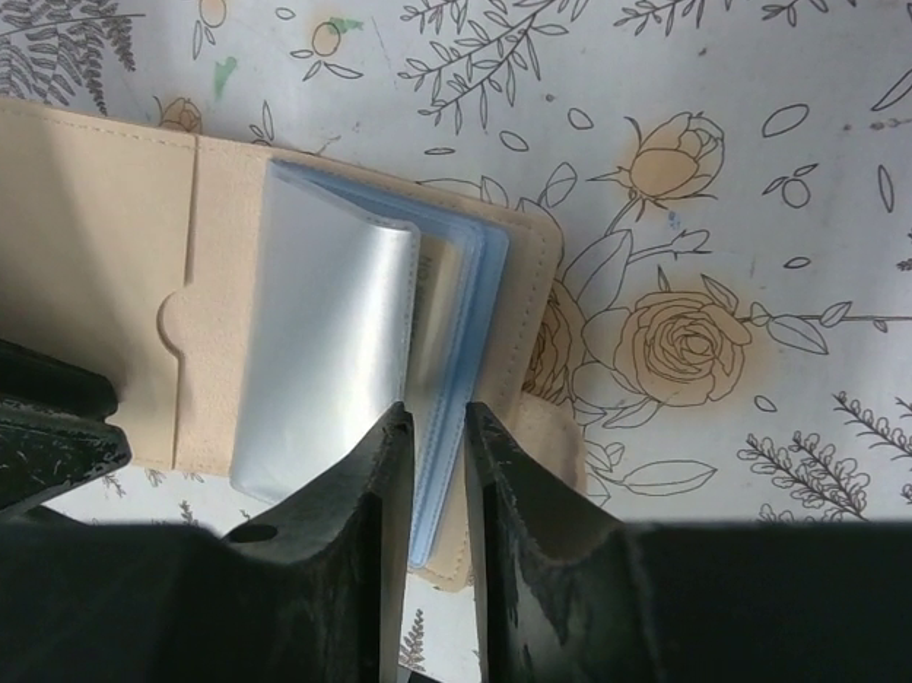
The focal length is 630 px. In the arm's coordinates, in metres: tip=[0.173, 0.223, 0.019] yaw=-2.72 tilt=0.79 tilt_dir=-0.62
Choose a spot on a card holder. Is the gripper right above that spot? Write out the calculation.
Card holder: pixel (107, 209)
Where the gripper would land: (450, 409)
Offset right in the image: about -0.089 m
Offset up in the image: about 0.049 m
Image right, in the arm's axes = (cos(yaw), sin(yaw)) = (cos(-2.72), sin(-2.72)) = (-0.912, -0.409)
Image up, in the arm's axes = (-sin(yaw), cos(yaw)) = (0.409, -0.912)
Move = offset right * image right + offset up * image up = -0.089 * (-0.912, -0.409) + 0.049 * (0.409, -0.912) = (0.101, -0.008) m
Goal = tip + move = (0.173, 0.223) + (0.101, -0.008) = (0.274, 0.215) m
Length of the move = sqrt(0.101^2 + (-0.008)^2) = 0.101 m
Lined up (within 0.02 m)? 0.101 >= 0.02, so no
